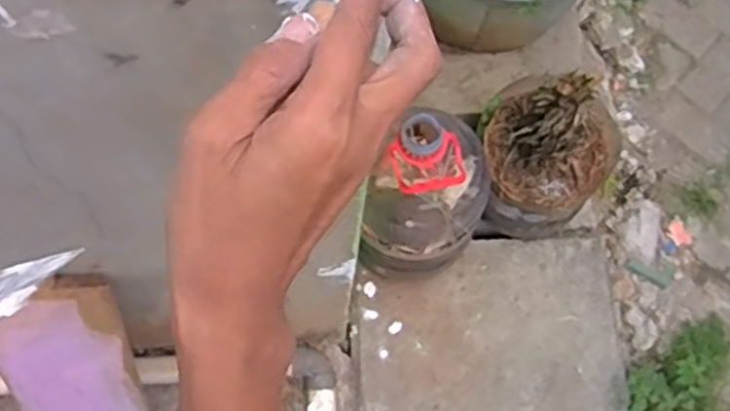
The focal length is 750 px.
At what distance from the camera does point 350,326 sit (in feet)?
4.466

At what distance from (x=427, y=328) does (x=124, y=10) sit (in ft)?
3.503

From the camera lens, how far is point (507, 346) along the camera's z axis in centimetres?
134.9

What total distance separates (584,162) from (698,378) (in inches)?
18.67

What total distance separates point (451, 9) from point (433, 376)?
2.116ft

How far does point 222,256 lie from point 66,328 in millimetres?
652

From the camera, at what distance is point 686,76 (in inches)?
65.08

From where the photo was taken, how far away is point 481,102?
4.493ft

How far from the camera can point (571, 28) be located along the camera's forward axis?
60.48 inches

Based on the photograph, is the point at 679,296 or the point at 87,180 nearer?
the point at 87,180

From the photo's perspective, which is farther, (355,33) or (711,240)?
(711,240)

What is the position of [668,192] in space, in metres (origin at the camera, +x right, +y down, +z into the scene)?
(0.637, -0.028, 1.566)

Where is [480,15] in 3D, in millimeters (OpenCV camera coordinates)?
(199, -328, 1288)

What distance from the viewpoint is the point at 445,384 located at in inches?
52.28

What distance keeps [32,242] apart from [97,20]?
357mm

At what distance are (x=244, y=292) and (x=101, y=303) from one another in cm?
59.0

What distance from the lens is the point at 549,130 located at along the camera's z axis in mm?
1063

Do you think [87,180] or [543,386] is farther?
[543,386]

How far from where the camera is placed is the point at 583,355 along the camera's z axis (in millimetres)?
1338

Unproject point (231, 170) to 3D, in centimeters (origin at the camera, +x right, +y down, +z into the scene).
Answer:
(-4.5, -1.2, 25.2)

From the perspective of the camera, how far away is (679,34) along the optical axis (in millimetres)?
1689

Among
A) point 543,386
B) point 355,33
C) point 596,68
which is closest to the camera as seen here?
point 355,33

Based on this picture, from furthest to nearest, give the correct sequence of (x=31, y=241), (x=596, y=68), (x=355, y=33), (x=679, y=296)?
1. (x=596, y=68)
2. (x=679, y=296)
3. (x=31, y=241)
4. (x=355, y=33)
